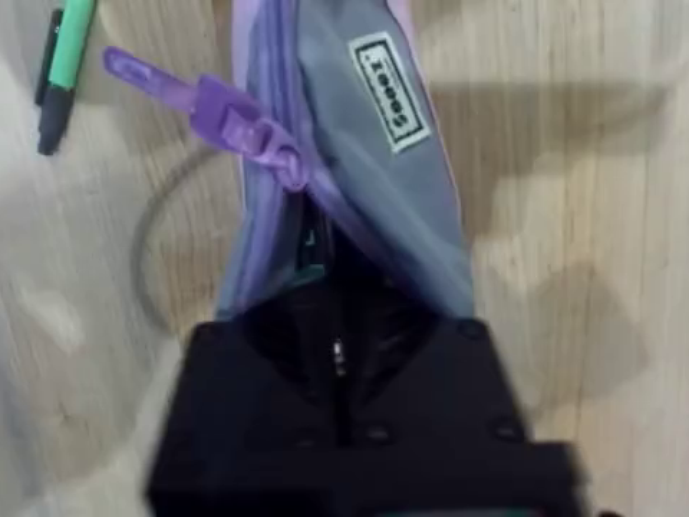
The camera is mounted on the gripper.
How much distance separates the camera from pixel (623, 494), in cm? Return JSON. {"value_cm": 28.1}
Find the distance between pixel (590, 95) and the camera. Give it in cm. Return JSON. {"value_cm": 22.6}
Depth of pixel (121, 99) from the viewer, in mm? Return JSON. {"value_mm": 240}
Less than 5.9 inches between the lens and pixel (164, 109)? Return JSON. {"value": false}
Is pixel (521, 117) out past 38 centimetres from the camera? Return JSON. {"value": false}
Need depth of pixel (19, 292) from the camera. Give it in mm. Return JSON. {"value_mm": 272}
